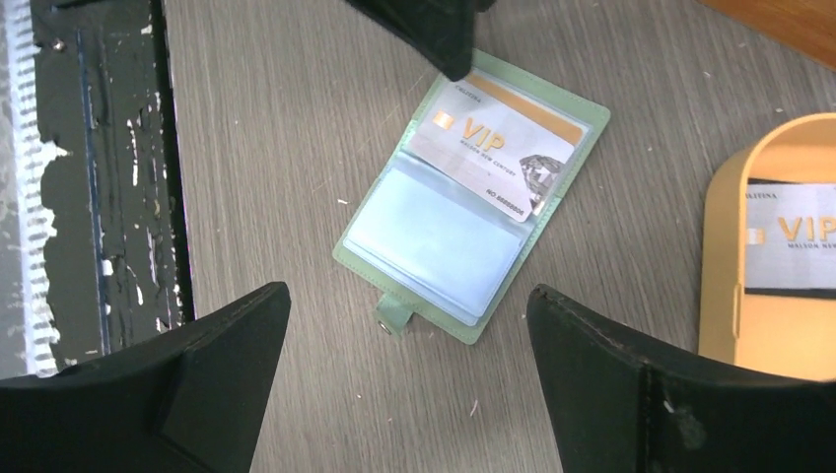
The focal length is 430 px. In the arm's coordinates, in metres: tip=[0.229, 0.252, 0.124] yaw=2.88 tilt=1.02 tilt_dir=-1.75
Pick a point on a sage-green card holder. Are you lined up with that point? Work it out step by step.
Sage-green card holder: pixel (468, 189)
Spot straight below the gripper: (430, 296)
Gap right in the picture ~ 0.024 m
Gap up in the picture ~ 0.062 m
Picture right, in the arm's axes = (cos(yaw), sin(yaw)) = (cos(2.88), sin(2.88)) = (-0.966, 0.259)
Picture up, in the arm's axes = (-sin(yaw), cos(yaw)) = (-0.259, -0.966)
Move = gap right * picture right + gap up * picture up = 0.024 * (-0.966, 0.259) + 0.062 * (-0.259, -0.966) = (-0.039, -0.054) m
Target = tip + move = (0.229, 0.252) + (-0.039, -0.054) = (0.190, 0.198) m
Length of the move = sqrt((-0.039)**2 + (-0.054)**2) = 0.067 m
Lined up (within 0.02 m)? 0.067 >= 0.02, so no
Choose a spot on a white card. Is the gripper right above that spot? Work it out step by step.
White card: pixel (791, 209)
Spot straight below the gripper: (430, 296)
Gap right in the picture ~ 0.189 m
Gap up in the picture ~ 0.043 m
Picture right, in the arm's axes = (cos(yaw), sin(yaw)) = (cos(2.88), sin(2.88)) = (-0.966, 0.259)
Picture up, in the arm's axes = (-sin(yaw), cos(yaw)) = (-0.259, -0.966)
Move = gap right * picture right + gap up * picture up = 0.189 * (-0.966, 0.259) + 0.043 * (-0.259, -0.966) = (-0.194, 0.007) m
Target = tip + move = (0.229, 0.252) + (-0.194, 0.007) = (0.035, 0.259) m
Length of the move = sqrt((-0.194)**2 + 0.007**2) = 0.194 m
Lined up (within 0.02 m)? 0.194 >= 0.02, so no
